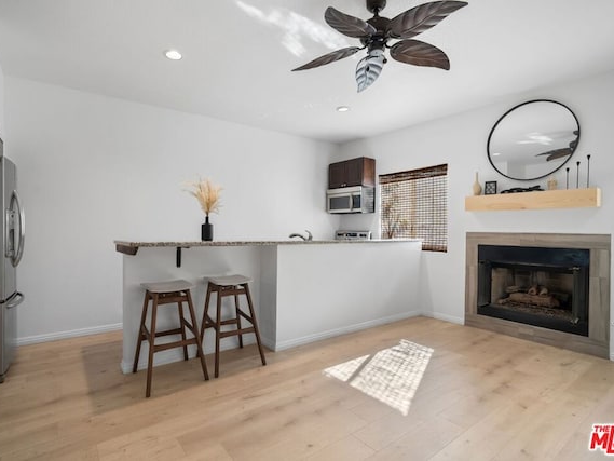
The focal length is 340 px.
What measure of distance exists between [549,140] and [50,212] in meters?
5.08

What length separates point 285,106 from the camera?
13.0ft

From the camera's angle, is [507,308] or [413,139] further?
[413,139]

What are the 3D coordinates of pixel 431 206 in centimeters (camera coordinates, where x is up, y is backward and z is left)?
(32, -459, -166)

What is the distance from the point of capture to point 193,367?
269 centimetres

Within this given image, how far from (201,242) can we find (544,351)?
3.31 meters

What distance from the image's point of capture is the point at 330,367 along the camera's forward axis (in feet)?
9.00

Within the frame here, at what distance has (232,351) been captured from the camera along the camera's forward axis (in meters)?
3.05

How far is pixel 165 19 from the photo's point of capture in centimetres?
230

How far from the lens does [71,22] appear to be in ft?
7.57

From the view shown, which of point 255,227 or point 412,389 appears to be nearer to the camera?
point 412,389

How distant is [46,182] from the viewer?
3.29 m

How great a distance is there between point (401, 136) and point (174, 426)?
173 inches

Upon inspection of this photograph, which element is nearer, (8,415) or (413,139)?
(8,415)

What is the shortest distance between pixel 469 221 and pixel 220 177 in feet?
10.4

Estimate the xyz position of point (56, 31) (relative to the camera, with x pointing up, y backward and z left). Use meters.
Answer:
(1.46, -2.43, 1.84)

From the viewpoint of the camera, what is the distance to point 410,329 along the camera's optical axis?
3869mm

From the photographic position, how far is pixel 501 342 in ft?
11.5

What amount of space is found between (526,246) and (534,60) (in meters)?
1.83

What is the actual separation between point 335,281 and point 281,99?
2.08 meters

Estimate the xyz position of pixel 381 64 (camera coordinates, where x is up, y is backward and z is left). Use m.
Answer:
(1.09, -2.23, -0.48)

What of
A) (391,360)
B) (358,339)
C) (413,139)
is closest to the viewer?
(391,360)

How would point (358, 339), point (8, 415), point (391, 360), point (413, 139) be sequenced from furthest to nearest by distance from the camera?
point (413, 139) → point (358, 339) → point (391, 360) → point (8, 415)
